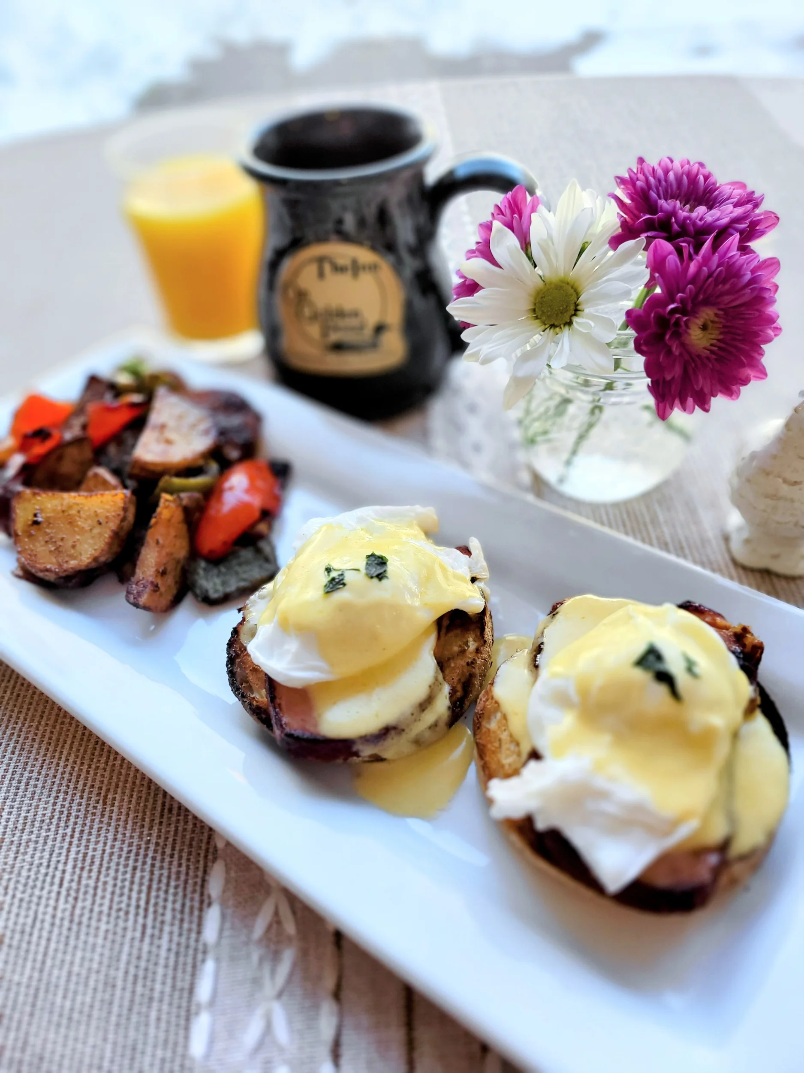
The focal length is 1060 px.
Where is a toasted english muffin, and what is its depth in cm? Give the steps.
Location: (673, 865)
Endpoints: (485, 790), (789, 756)
Size in pixels = √((789 − 485)² + (790 − 756)²) = 306 px
Real size ≈ 8.4 cm
Depth = focal length × real size ÷ size in pixels = 1060 × 8.4 ÷ 306 = 29.1 cm
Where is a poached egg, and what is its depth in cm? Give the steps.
Location: (633, 735)
Endpoints: (535, 647), (749, 840)
Size in pixels = √((749 − 535)² + (840 − 647)²) = 288 px
Real size ≈ 7.8 cm
Depth = focal length × real size ÷ size in pixels = 1060 × 7.8 ÷ 288 = 28.7 cm
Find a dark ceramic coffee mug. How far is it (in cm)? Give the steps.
Location: (359, 253)
Endpoints: (359, 107), (361, 416)
Size in pixels = √((361 − 359)² + (416 − 107)²) = 309 px
Real size ≈ 13.2 cm
Depth = focal length × real size ÷ size in pixels = 1060 × 13.2 ÷ 309 = 45.3 cm
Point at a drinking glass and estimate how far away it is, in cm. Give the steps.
Location: (195, 225)
Endpoints: (167, 114), (230, 361)
Size in pixels = √((230 − 167)² + (361 − 114)²) = 255 px
Real size ≈ 12.8 cm
Depth = focal length × real size ÷ size in pixels = 1060 × 12.8 ÷ 255 = 53.2 cm
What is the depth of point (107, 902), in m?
0.316
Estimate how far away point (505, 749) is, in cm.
31.5
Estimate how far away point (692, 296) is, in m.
0.315
